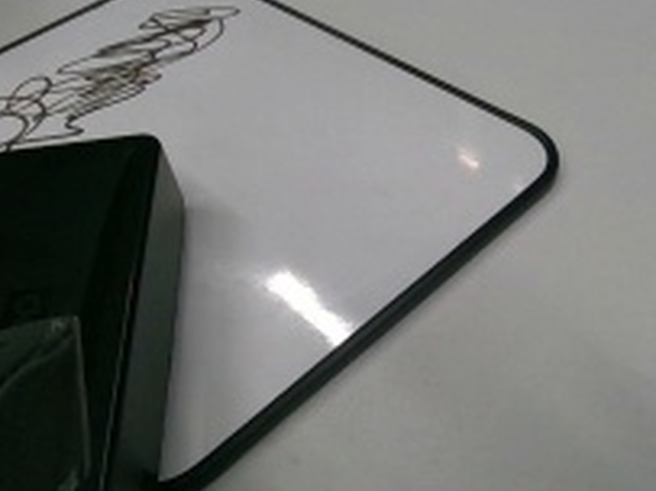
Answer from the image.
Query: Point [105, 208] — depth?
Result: 17.1 cm
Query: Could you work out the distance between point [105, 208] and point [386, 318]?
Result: 7.3 cm
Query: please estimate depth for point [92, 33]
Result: 29.0 cm
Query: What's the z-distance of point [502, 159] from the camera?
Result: 21.0 cm
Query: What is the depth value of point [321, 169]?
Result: 21.6 cm
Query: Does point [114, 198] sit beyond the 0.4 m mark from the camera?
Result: no
